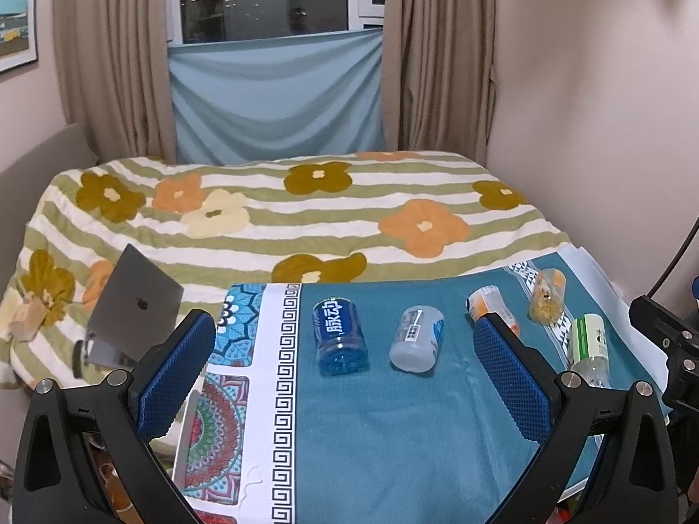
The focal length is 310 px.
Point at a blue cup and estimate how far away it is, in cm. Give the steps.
Pixel: (340, 336)
Edge pixels: (315, 339), (362, 333)
Size in the image = √((362 − 315)² + (339 − 333)²) = 47 px
Physical size ≈ 5.8 cm
Distance = focal length × physical size ÷ size in the image = 310 × 5.8 ÷ 47 = 38.3 cm
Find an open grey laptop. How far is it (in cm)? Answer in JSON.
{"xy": [136, 309], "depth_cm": 55.6}
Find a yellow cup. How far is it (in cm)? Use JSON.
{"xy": [547, 295], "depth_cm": 38.5}
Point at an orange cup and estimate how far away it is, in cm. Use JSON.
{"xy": [486, 301], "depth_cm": 38.9}
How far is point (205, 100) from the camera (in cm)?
133.8
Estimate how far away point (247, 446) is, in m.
0.275
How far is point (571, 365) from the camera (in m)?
0.325
